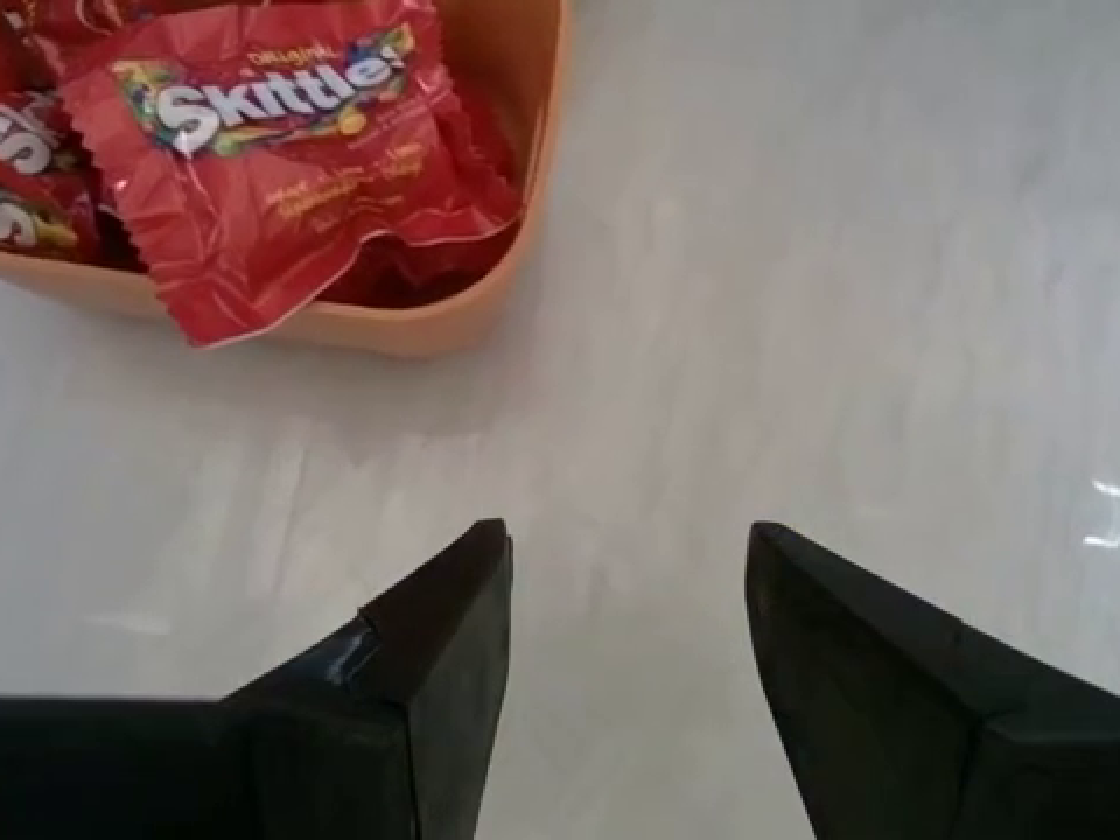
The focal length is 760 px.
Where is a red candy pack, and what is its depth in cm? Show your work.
Location: (267, 117)
Opposite edges: (117, 211), (447, 76)
Size in the image = sqrt((447 - 117)^2 + (211 - 76)^2) = 357 px
True size ≈ 7.3 cm
Distance = focal length * true size / size in the image = 760 * 7.3 / 357 = 15.5 cm
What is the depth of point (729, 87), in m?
0.237
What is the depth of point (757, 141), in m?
0.233
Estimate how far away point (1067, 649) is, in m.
0.204
